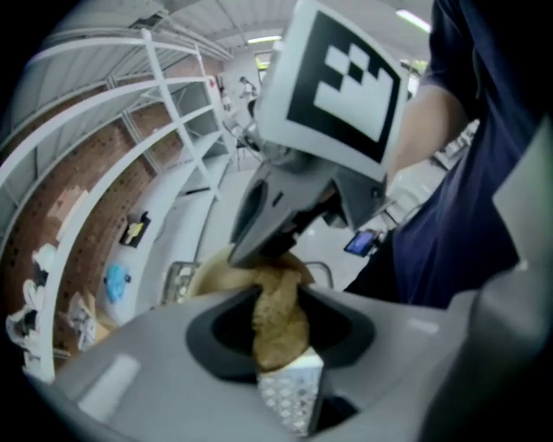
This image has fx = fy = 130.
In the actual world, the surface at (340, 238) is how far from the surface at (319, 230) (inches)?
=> around 8.4 inches
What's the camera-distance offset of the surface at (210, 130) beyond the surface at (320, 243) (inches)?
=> around 19.9 inches
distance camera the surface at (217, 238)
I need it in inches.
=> around 46.7 inches
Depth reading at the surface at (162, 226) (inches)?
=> around 44.9 inches
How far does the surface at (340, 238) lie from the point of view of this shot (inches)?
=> around 43.4 inches
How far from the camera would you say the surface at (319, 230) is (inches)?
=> around 45.8 inches
